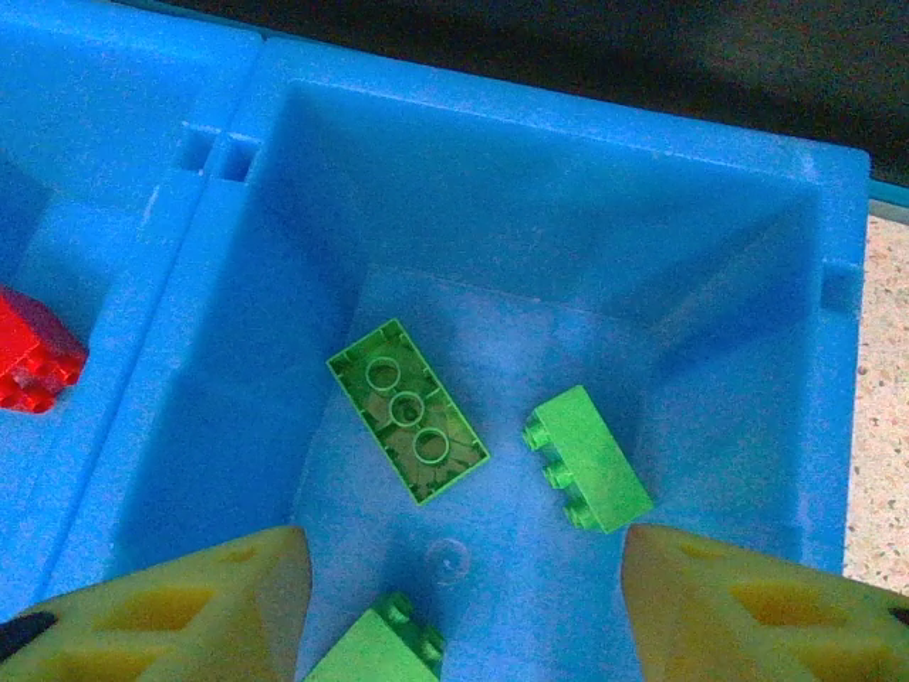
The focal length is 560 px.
Which way the green brick at pixel (x=588, y=468) moves to reach the red lego at pixel (x=43, y=358), left or right in the image: left.
To come in line with the gripper, the blue tray at pixel (x=557, y=242) has to travel across the image to the left.
In image terms, the vertical direction the red lego at pixel (x=43, y=358) must move to reach the green brick at pixel (x=588, y=468) is down.
For the green brick at pixel (x=588, y=468) versus the blue tray at pixel (x=557, y=242) in the camera frame, the vertical direction is down.
